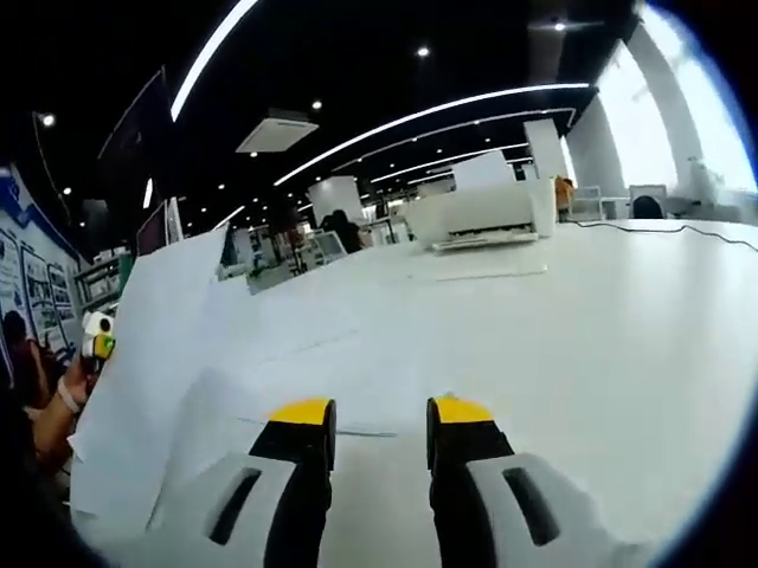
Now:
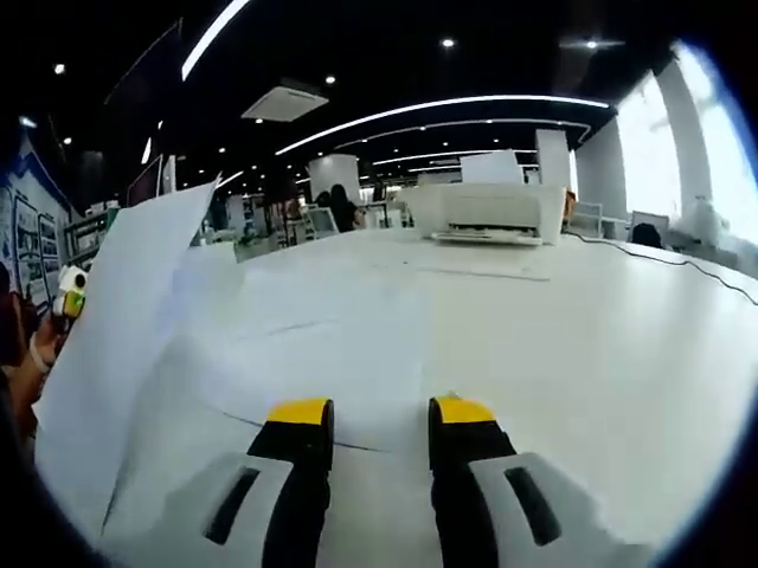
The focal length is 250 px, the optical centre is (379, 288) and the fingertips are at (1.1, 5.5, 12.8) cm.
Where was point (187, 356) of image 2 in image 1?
[216, 382]
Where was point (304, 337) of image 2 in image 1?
[320, 354]
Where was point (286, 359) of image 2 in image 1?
[304, 374]
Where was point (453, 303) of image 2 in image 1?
[452, 308]
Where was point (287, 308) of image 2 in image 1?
[303, 330]
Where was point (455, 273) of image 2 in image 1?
[457, 280]
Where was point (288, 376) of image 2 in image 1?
[306, 389]
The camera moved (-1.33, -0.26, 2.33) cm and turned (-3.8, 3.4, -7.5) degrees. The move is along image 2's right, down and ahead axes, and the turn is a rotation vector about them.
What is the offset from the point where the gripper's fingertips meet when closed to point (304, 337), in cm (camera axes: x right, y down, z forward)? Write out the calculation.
In image 1: (320, 354)
Lens distortion: small
Without the rotation = (320, 354) rotated by (3.8, -3.4, 7.5) degrees = (298, 328)
Parallax in y = 328 − 337 = -9 px, too small to triangulate
Depth ≈ 20.8 cm
Right of the camera ≈ -6.5 cm
Down from the camera ≈ 4.3 cm
From the fingertips = (right, down, depth) − fingertips = (-6.5, 4.3, 20.8) − (1.1, 5.5, 12.8) = (-7.6, -1.2, 8.0) cm
Between the fingers? no
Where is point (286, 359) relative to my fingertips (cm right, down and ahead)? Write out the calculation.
In image 1: (304, 374)
Lens distortion: too large to triangulate
Depth ≈ 17.6 cm
Right of the camera ≈ -7.1 cm
Down from the camera ≈ 5.4 cm
From the fingertips = (right, down, depth) − fingertips = (-7.1, 5.4, 17.6) − (1.1, 5.5, 12.8) = (-8.2, -0.1, 4.8) cm
Between the fingers? no
